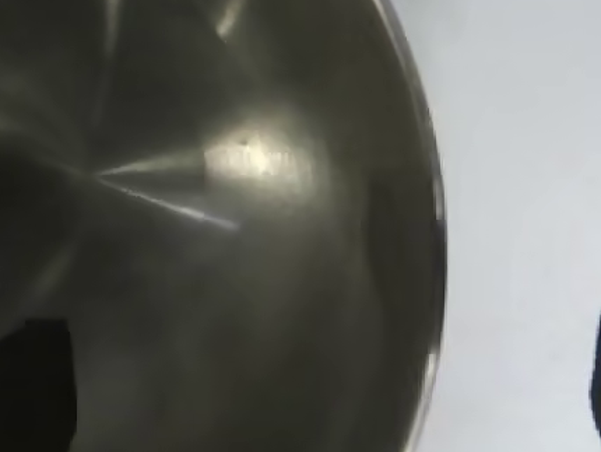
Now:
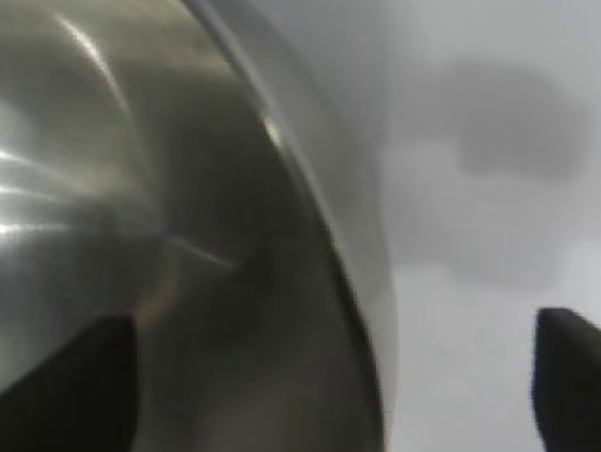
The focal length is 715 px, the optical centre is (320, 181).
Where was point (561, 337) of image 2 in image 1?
on the gripper
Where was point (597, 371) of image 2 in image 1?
on the gripper
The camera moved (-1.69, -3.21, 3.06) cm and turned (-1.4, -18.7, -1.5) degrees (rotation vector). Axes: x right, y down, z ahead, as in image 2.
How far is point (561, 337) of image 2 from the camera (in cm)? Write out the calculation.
Match in image 1: it moves with the camera, so can't triangulate
Estimated depth ≈ 10.8 cm
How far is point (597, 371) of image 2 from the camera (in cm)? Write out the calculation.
Match in image 1: it moves with the camera, so can't triangulate
Estimated depth ≈ 9.7 cm
